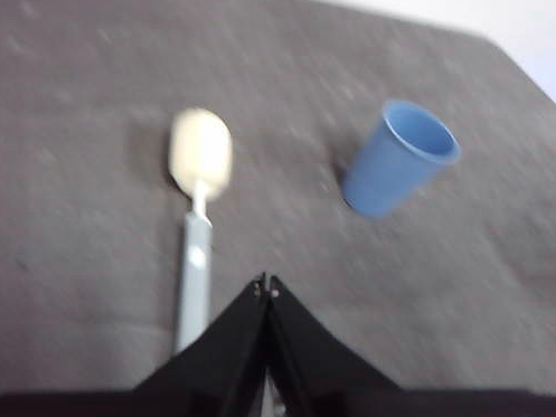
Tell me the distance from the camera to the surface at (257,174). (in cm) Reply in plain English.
The surface at (257,174) appears at a camera distance of 52.2 cm.
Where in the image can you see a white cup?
No white cup in view, so I can't say.
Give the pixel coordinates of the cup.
(399,157)
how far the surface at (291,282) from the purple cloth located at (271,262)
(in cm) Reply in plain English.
I don't see the purple cloth anywhere in the frame.
